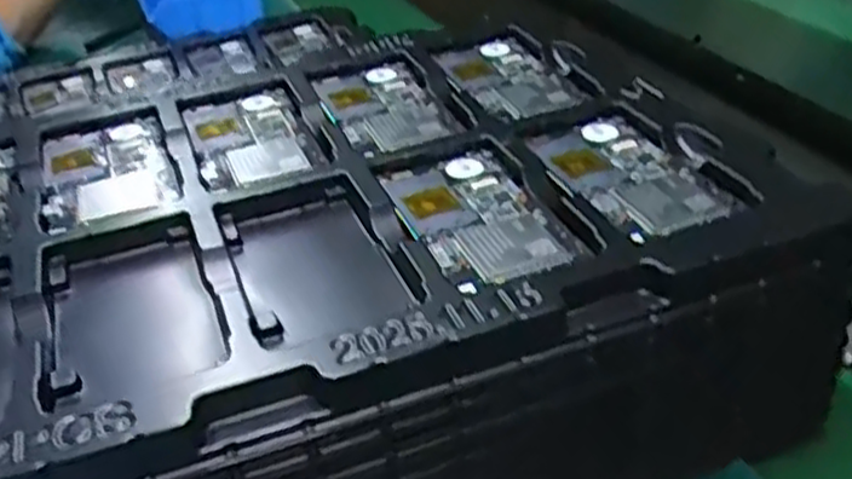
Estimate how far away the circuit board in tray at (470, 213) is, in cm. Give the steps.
Endpoints: (378, 175), (588, 255)
True size: about 11.0 cm
Size in the image = sqrt((588 - 378)^2 + (255 - 175)^2) = 225 px
Focal length: about 870 px
Distance from the camera = focal length * true size / size in the image = 870 * 11.0 / 225 = 42.5 cm
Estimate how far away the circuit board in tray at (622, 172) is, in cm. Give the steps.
Endpoints: (526, 140), (744, 206)
True size: about 11.7 cm
Size in the image = sqrt((744 - 526)^2 + (206 - 140)^2) = 228 px
Distance from the camera = focal length * true size / size in the image = 870 * 11.7 / 228 = 44.6 cm
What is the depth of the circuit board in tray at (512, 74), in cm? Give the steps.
Endpoints: (433, 55), (590, 97)
True size: about 10.4 cm
Size in the image = sqrt((590 - 433)^2 + (97 - 55)^2) = 163 px
Distance from the camera = focal length * true size / size in the image = 870 * 10.4 / 163 = 55.5 cm
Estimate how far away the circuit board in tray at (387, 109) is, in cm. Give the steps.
Endpoints: (311, 82), (464, 130)
True size: about 9.8 cm
Size in the image = sqrt((464 - 311)^2 + (130 - 82)^2) = 160 px
Distance from the camera = focal length * true size / size in the image = 870 * 9.8 / 160 = 53.3 cm
